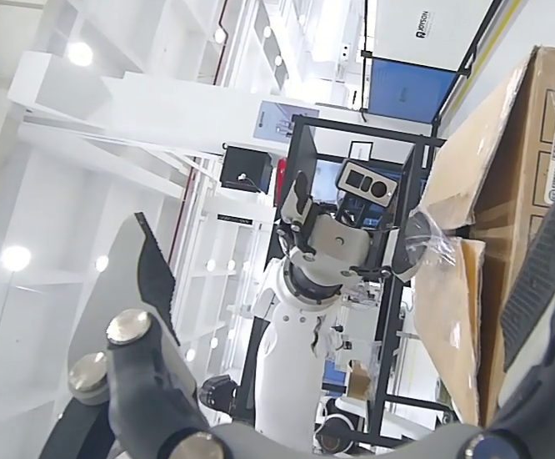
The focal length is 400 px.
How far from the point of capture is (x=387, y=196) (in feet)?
1.376

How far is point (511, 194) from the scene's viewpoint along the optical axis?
0.724 ft

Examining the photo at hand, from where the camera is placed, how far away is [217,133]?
365.2cm

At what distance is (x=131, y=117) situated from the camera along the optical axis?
156.88 inches

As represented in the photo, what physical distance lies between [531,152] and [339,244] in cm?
20.7

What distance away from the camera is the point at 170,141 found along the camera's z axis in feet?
12.601

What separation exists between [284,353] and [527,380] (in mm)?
463

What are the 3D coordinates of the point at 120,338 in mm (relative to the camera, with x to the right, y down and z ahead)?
(-27, 19, 83)

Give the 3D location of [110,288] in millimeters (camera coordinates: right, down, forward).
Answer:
(-36, 13, 102)

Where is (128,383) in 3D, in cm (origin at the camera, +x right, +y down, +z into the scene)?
(-2.4, 2.6, 7.9)

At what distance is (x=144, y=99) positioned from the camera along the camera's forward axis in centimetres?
393.4

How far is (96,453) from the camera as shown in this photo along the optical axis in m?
0.085

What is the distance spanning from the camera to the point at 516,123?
222 millimetres

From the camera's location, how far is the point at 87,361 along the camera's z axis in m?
0.088
